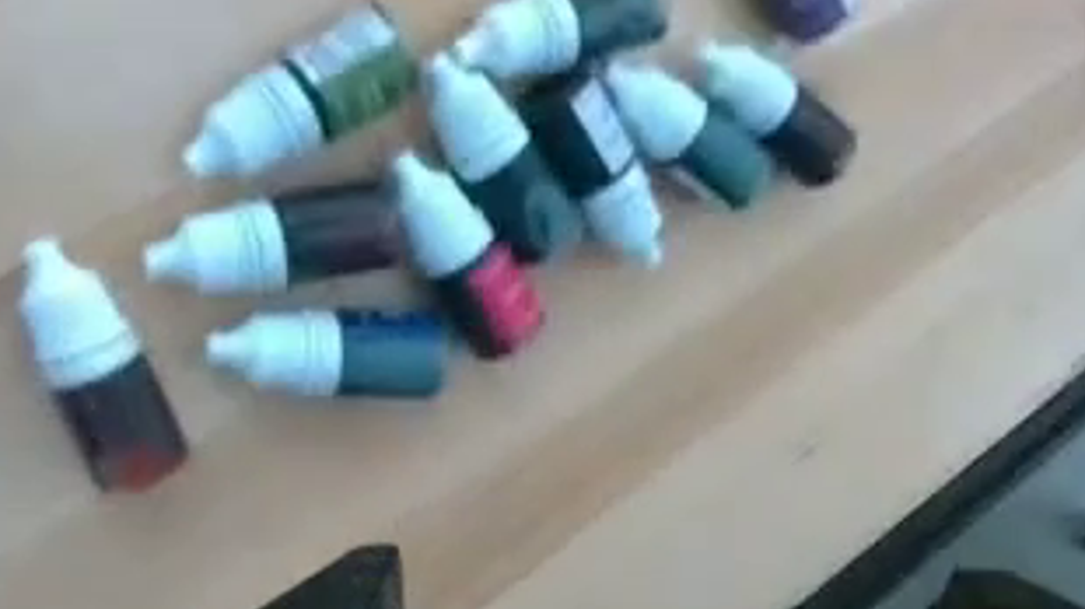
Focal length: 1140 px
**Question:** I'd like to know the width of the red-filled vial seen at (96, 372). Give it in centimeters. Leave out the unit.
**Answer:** 1.7

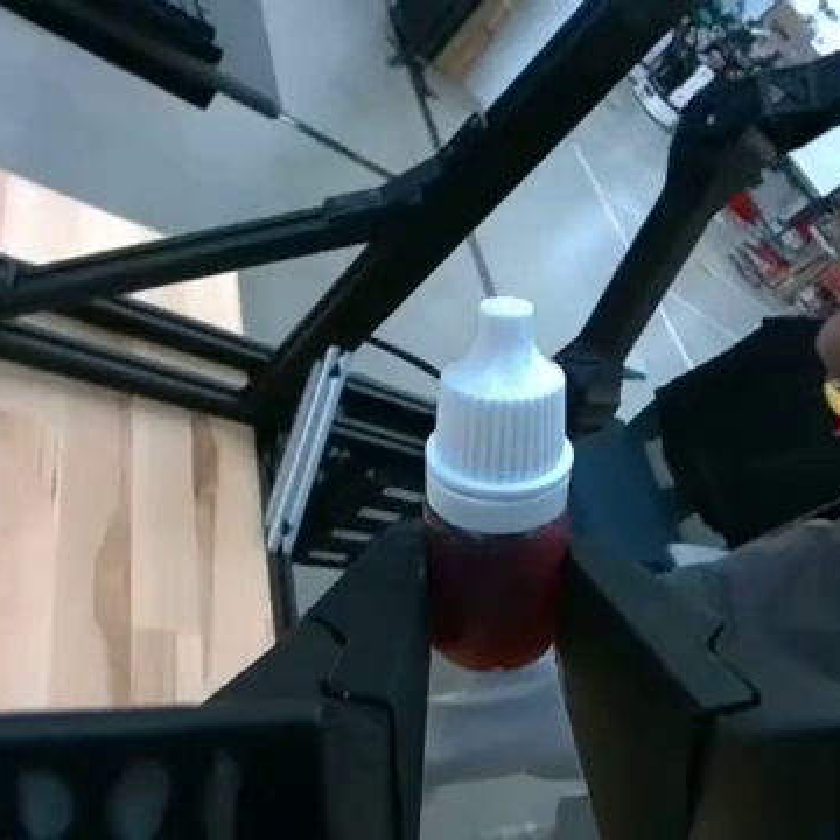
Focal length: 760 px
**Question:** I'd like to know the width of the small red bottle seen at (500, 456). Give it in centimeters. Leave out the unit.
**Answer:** 1.7

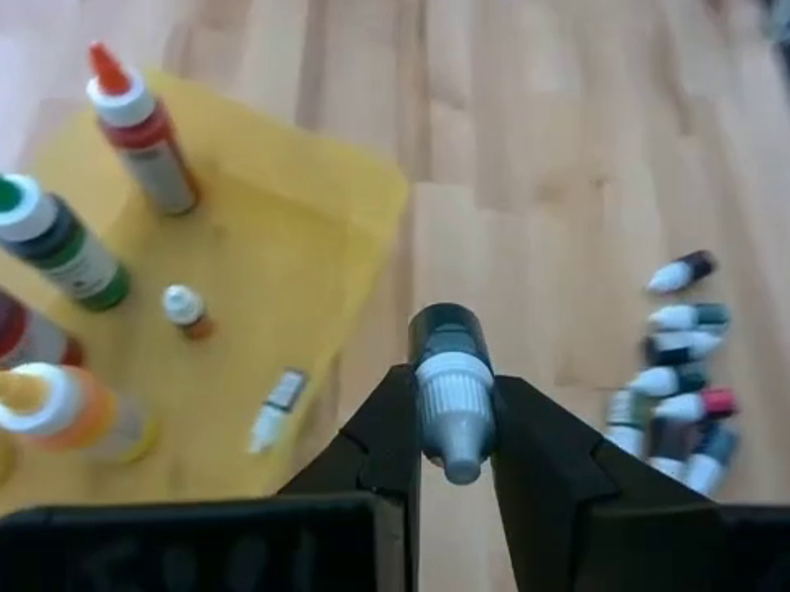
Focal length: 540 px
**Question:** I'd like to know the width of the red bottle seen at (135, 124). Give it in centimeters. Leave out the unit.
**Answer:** 3.2

